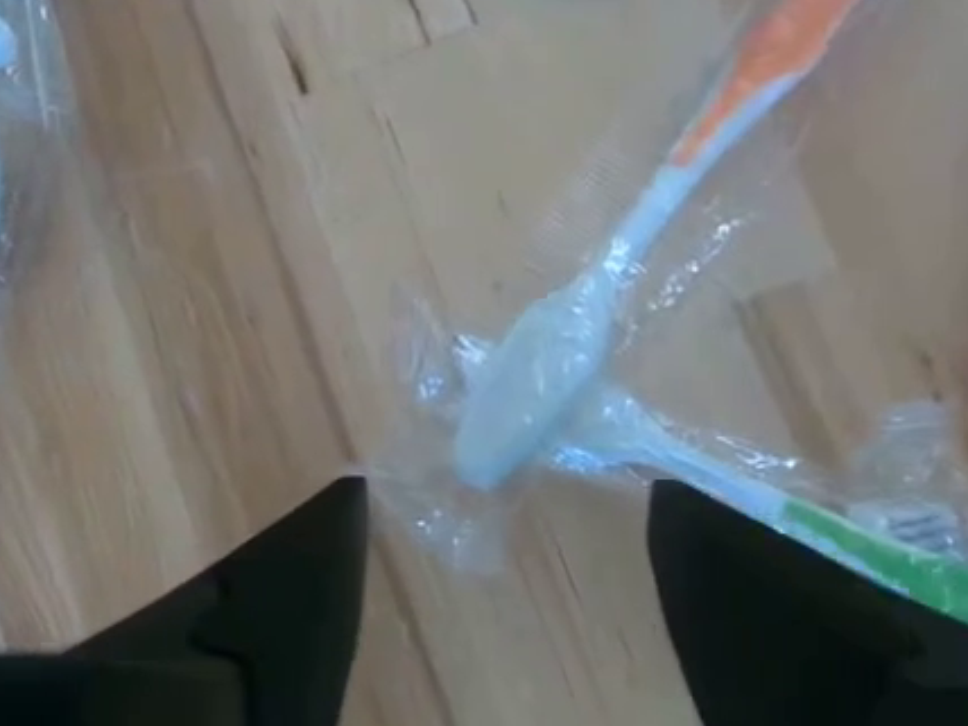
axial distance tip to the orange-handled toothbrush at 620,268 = 0.04 m
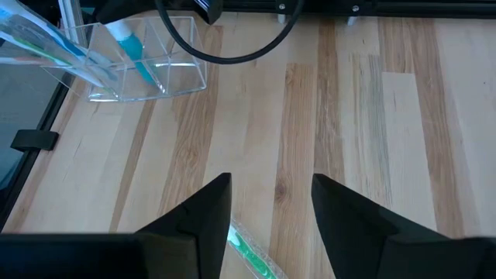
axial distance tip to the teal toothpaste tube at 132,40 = 0.23 m
